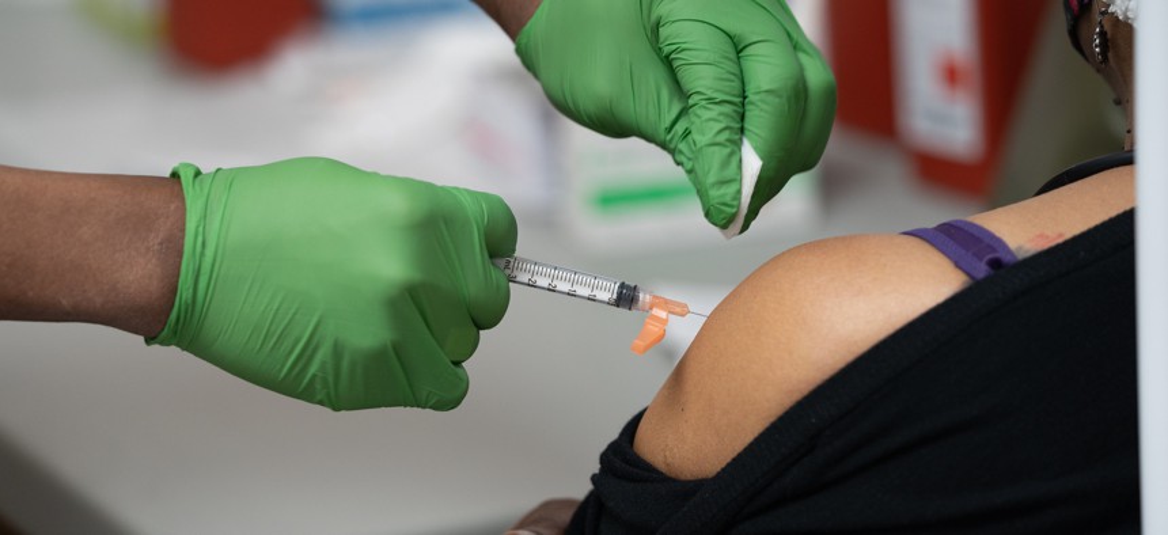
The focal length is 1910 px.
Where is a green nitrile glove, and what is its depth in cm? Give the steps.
Position in the image: (338, 280)
Endpoints: (184, 264), (507, 299)
Apparent span = sqrt((507 - 184)^2 + (299 - 264)^2) = 325 px
Real span ≈ 11.9 cm
Depth = focal length * real span / apparent span = 1910 * 11.9 / 325 = 69.9 cm
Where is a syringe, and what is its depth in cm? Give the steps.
Position in the image: (579, 284)
Endpoints: (492, 260), (704, 314)
Apparent span = sqrt((704 - 492)^2 + (314 - 260)^2) = 219 px
Real span ≈ 8.4 cm
Depth = focal length * real span / apparent span = 1910 * 8.4 / 219 = 73.3 cm
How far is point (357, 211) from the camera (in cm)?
69.0
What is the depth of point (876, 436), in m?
0.579
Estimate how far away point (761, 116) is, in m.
0.714
